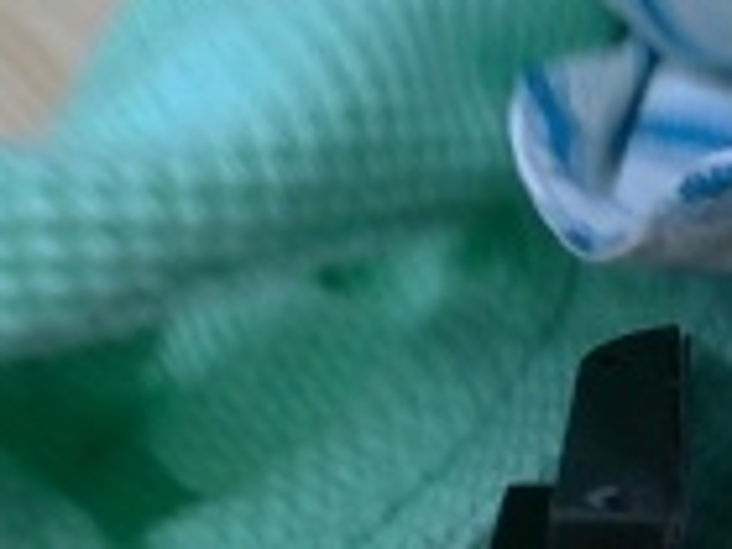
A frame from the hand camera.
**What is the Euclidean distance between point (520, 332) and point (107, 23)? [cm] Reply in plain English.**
roughly 10 cm

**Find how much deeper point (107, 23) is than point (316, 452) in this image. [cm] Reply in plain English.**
My estimate is 7 cm.

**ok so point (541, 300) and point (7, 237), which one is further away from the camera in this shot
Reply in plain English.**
point (541, 300)

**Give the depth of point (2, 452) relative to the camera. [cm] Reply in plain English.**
Estimated at 11 cm.

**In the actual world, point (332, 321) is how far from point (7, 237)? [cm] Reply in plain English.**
Around 3 cm.

